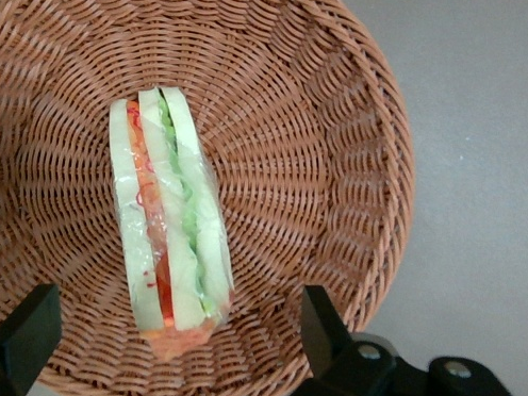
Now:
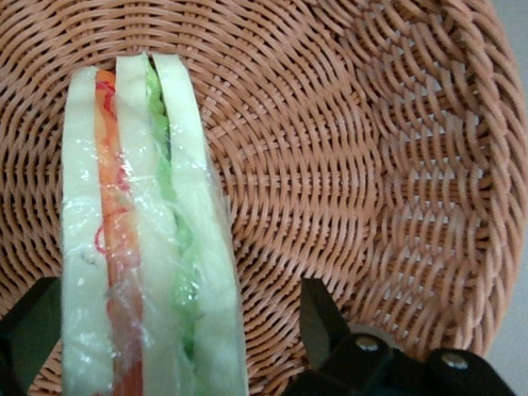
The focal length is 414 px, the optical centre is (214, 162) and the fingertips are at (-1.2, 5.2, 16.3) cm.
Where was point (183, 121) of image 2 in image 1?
[184, 129]
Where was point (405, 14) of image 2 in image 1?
[322, 47]
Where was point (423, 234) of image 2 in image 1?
[355, 195]
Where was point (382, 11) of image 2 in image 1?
[309, 45]
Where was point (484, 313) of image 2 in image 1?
[391, 241]
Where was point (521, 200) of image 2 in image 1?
[407, 163]
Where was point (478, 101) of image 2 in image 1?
[372, 101]
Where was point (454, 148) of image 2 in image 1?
[366, 133]
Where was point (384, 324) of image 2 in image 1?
[336, 260]
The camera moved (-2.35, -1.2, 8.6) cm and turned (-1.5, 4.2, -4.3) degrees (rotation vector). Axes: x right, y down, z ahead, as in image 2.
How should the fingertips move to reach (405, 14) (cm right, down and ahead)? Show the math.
In image 1: (322, 47)
Lens distortion: small
With the camera's turn undone = (322, 47) rotated by (1.5, -4.2, 4.3) degrees = (299, 45)
Parallax in x = 299 - 405 = -106 px
Pixels from centre = 299 - 214 = 85 px
Depth = (focal length * move right - pixels from centre * move ahead) / parallax = (414 * (-2.35) - 85 * 8.6) / (-106) = (-972.9 - 731) / (-106) = -1703.9 / (-106) = 16.1 cm
Right of the camera = (x - centre x) * depth / focal length = (405 - 214) * 16.1 / 414 = 7.4 cm
Down from the camera = (y - centre y) * depth / focal length = (14 - 162) * 16.1 / 414 = -5.8 cm
Offset = (right, down, depth) - fingertips = (7.4, -5.8, 16.1) - (-1.2, 5.2, 16.3) = (8.6, -11.0, -0.2) cm
If I closed now, would that point be between the fingertips? no
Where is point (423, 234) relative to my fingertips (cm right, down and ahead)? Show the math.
In image 1: (355, 195)
Lens distortion: small
With the camera's turn undone = (355, 195) rotated by (1.5, -4.2, 4.3) degrees = (319, 193)
Parallax in x = 319 - 423 = -104 px
Pixels from centre = 319 - 214 = 105 px
Depth = (focal length * move right - pixels from centre * move ahead) / parallax = (414 * (-2.35) - 105 * 8.6) / (-104) = (-972.9 - 903) / (-104) = -1875.9 / (-104) = 18.0 cm
Right of the camera = (x - centre x) * depth / focal length = (423 - 214) * 18.0 / 414 = 9.1 cm
Down from the camera = (y - centre y) * depth / focal length = (234 - 162) * 18.0 / 414 = 3.1 cm
Offset = (right, down, depth) - fingertips = (9.1, 3.1, 18.0) - (-1.2, 5.2, 16.3) = (10.3, -2.1, 1.7) cm
If I closed now, would that point be between the fingertips? no
